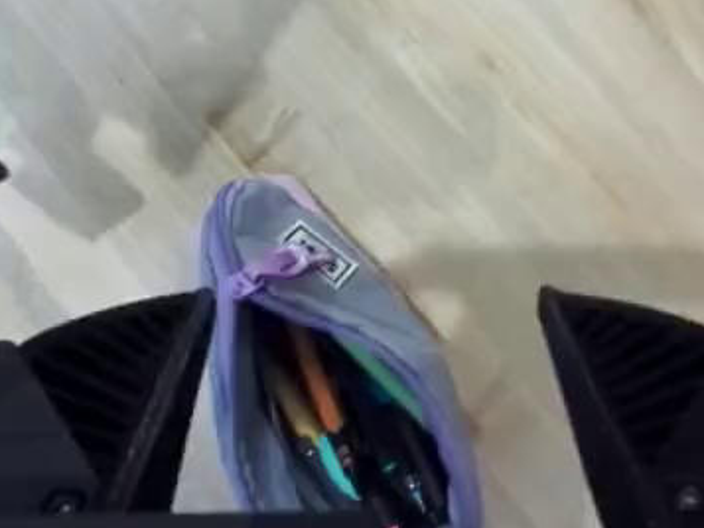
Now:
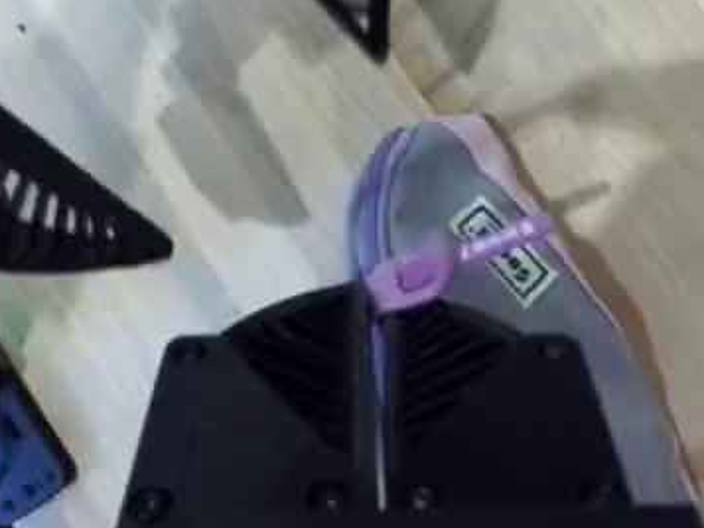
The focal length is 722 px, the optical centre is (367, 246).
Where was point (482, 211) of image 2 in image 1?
[301, 229]
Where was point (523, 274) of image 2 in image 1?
[334, 267]
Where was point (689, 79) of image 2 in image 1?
[426, 147]
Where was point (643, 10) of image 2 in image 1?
[393, 104]
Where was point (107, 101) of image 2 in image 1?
out of view
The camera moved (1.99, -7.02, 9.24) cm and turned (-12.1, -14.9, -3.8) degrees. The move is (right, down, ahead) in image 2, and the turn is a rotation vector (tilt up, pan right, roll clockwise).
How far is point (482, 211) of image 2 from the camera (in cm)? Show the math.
In image 1: (301, 229)
Lens distortion: small
Corrected for the turn = (301, 229) rotated by (12.1, 14.9, 3.8) degrees = (498, 73)
Parallax in y = 73 - 211 = -138 px
Pixels from centre = 73 - 246 = -173 px
Depth = (focal length × move down - pixels from centre × move ahead) / parallax = (722 × (-7.02) - (-173) × 9.24) / (-138) = (-5068.44 - (-1598.52)) / (-138) = -3469.92 / (-138) = 25.1 cm
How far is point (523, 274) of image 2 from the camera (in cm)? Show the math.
In image 1: (334, 267)
Lens distortion: small
Corrected for the turn = (334, 267) rotated by (12.1, 14.9, 3.8) degrees = (530, 115)
Parallax in y = 115 - 274 = -159 px
Pixels from centre = 115 - 246 = -131 px
Depth = (focal length × move down - pixels from centre × move ahead) / parallax = (722 × (-7.02) - (-131) × 9.24) / (-159) = (-5068.44 - (-1210.44)) / (-159) = -3858 / (-159) = 24.3 cm
